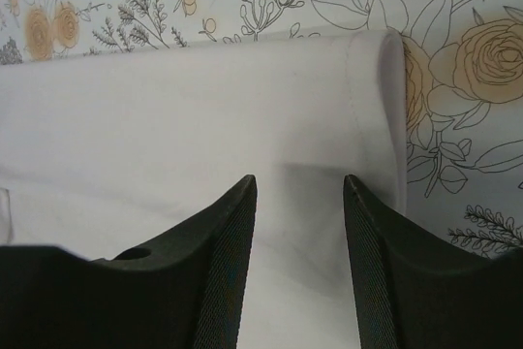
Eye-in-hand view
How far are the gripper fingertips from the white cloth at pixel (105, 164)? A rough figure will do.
around 16 centimeters

